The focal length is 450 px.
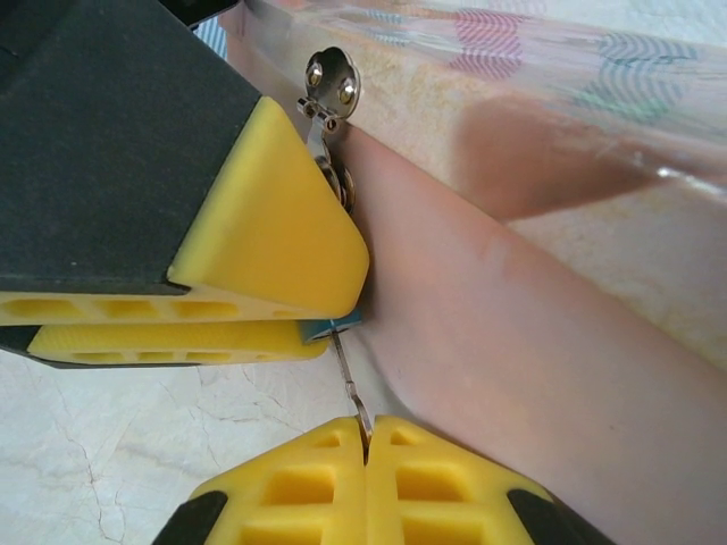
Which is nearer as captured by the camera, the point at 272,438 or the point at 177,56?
the point at 177,56

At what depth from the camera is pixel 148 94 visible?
64mm

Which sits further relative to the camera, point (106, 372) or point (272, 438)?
point (106, 372)

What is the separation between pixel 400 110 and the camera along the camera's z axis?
71mm

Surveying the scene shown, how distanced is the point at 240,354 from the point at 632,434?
76 mm

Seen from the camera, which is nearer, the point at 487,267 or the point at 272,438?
the point at 487,267

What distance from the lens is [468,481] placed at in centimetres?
6.7

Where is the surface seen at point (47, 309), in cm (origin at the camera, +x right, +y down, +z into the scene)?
(-4.4, 0.5, 6.3)

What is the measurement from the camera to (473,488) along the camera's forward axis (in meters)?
0.065

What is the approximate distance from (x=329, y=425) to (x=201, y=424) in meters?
0.161

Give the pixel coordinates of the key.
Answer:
(348, 380)

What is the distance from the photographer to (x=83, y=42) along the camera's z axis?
6.1 centimetres

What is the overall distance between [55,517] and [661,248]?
0.883ft

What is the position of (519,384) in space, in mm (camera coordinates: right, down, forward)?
(23, 16, 65)

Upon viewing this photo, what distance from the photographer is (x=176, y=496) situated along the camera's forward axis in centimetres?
20.0

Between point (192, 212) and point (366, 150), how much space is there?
0.116 feet

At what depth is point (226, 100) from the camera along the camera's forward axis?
0.070 m

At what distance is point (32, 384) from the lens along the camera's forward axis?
0.280 meters
